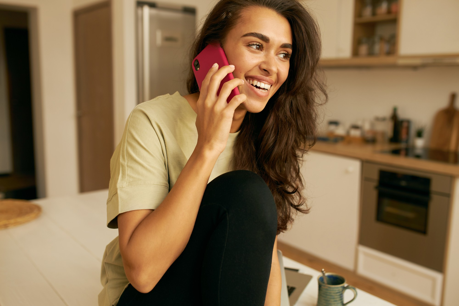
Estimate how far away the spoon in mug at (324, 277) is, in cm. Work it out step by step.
Edges: (322, 268), (326, 284)
True span: about 4.7 cm
Span in pixels = sqrt((326 - 322)^2 + (284 - 268)^2) = 16 px
Focal length: about 370 px
Depth = focal length * true span / span in pixels = 370 * 4.7 / 16 = 108.7 cm
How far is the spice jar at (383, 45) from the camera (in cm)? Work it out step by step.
Edges: (382, 36), (382, 55)
True span: about 14.2 cm
Span in pixels = 55 - 36 = 19 px
Depth = focal length * true span / span in pixels = 370 * 14.2 / 19 = 276.5 cm
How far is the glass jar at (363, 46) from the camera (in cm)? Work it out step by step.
Edges: (363, 37), (363, 56)
True span: about 14.6 cm
Span in pixels = 56 - 37 = 19 px
Depth = focal length * true span / span in pixels = 370 * 14.6 / 19 = 284.3 cm
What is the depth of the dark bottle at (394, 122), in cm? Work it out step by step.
Edges: (395, 106), (394, 142)
True span: about 27.7 cm
Span in pixels = sqrt((395 - 394)^2 + (142 - 106)^2) = 36 px
Depth = focal length * true span / span in pixels = 370 * 27.7 / 36 = 284.7 cm
